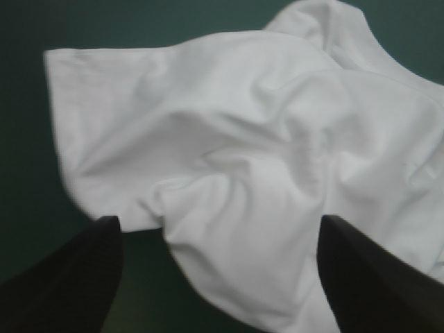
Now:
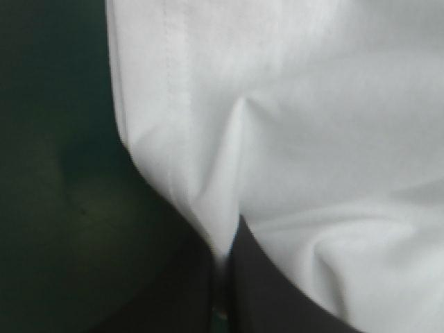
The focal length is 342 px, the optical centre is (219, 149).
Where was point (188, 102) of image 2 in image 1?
[84, 143]
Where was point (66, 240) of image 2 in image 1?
[41, 208]
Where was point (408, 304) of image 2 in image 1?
[192, 212]
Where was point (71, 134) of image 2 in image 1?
[41, 163]
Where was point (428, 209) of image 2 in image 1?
[192, 169]
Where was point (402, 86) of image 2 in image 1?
[163, 122]
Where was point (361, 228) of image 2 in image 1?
[165, 182]
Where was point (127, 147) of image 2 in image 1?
[62, 163]
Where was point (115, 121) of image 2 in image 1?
[57, 155]
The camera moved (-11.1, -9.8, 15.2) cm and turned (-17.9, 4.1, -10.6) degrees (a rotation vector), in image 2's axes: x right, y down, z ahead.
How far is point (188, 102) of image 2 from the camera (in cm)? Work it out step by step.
Same point in image 1: (84, 143)
Lens distortion: small
Corrected for the turn = (84, 143) rotated by (17.9, -4.1, 10.6) degrees = (58, 0)
Shift in x = 58 - 188 = -130 px
Pixels from centre = 58 - 219 = -161 px
Depth = (focal length * move right - pixels from centre * move ahead) / shift = (342 * (-11.1) - (-161) * 15.2) / (-130) = (-3796.2 - (-2447.2)) / (-130) = -1349 / (-130) = 10.4 cm
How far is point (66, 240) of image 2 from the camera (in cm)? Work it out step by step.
Same point in image 1: (41, 208)
Lens distortion: small
Corrected for the turn = (41, 208) rotated by (17.9, -4.1, 10.6) degrees = (8, 63)
Shift in y = 63 - 240 = -177 px
Pixels from centre = 63 - 149 = -86 px
Depth = (focal length * move down - pixels from centre * move ahead) / shift = (342 * (-9.8) - (-86) * 15.2) / (-177) = (-3351.6 - (-1307.2)) / (-177) = -2044.4 / (-177) = 11.6 cm
